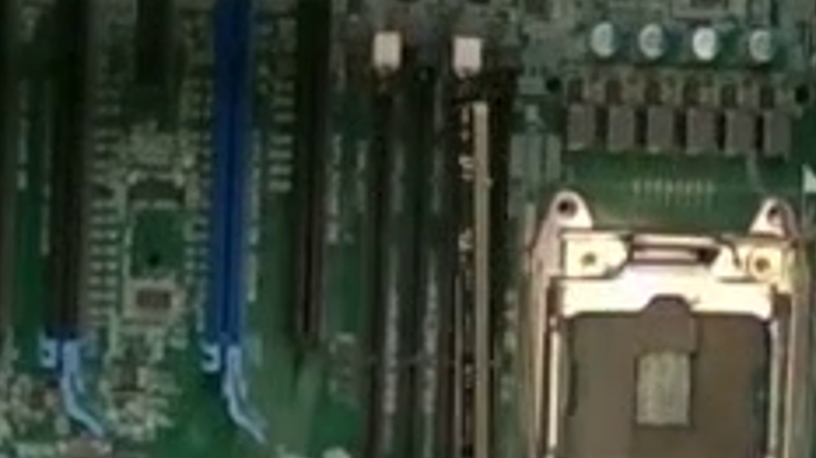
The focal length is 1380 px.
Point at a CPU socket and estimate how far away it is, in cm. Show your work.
Position in the image: (656, 354)
Endpoints: (529, 383), (795, 392)
Size in pixels = √((795 − 529)² + (392 − 383)²) = 266 px
Real size ≈ 7.2 cm
Distance from the camera = focal length × real size / size in pixels = 1380 × 7.2 / 266 = 37.4 cm
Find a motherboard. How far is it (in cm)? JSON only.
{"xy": [316, 232], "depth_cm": 35.7}
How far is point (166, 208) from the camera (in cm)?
36.3
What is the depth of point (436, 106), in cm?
36.3
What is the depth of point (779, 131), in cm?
36.5
